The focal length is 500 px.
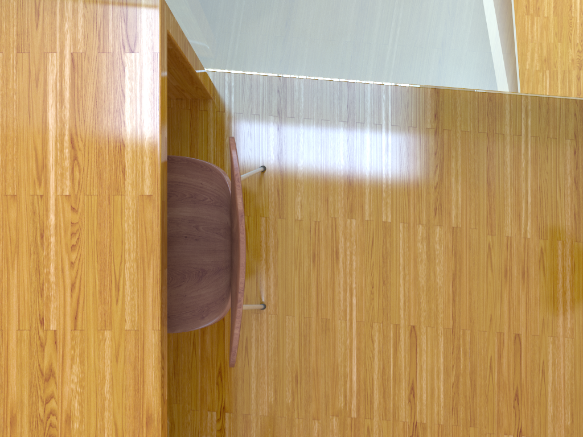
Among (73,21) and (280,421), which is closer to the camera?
(73,21)

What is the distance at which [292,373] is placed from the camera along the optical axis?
4.93ft

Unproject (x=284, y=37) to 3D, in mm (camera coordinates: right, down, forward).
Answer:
(-15, -422, 1179)

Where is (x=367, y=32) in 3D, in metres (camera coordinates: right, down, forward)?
(0.17, -0.41, 1.10)

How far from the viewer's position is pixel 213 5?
103 centimetres

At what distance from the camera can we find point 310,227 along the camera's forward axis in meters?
1.50

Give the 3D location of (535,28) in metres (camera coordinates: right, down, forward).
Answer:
(0.49, -0.38, 1.02)

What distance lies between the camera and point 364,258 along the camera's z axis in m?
1.50

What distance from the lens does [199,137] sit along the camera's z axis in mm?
1505

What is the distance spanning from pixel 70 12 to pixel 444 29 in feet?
2.40

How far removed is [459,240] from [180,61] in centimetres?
94

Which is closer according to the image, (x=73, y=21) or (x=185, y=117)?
(x=73, y=21)

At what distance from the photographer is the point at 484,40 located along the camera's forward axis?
43.2 inches

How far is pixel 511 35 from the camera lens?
106 cm

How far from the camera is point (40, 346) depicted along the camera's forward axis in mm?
899

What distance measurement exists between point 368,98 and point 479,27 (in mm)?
499

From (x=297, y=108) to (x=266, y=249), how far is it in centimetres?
43

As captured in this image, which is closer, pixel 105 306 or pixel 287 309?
pixel 105 306

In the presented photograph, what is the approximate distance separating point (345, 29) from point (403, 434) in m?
1.15

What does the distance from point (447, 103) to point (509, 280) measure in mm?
559

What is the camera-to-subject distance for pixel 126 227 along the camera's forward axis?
2.95 ft
